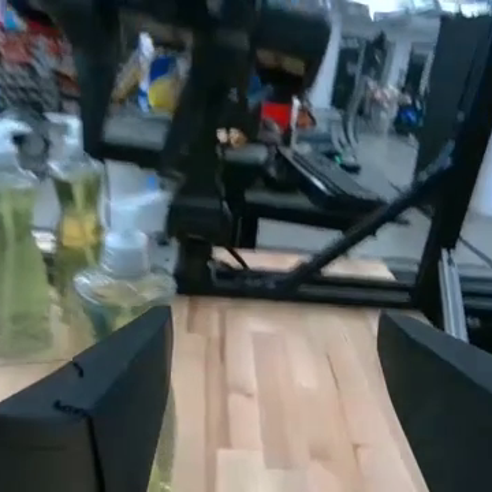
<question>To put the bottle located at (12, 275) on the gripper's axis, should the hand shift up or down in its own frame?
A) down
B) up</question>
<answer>A</answer>
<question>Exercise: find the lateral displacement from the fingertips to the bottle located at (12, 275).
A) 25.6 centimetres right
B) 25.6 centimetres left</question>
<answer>B</answer>
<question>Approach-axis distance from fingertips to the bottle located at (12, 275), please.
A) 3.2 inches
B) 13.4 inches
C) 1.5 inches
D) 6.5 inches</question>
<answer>B</answer>
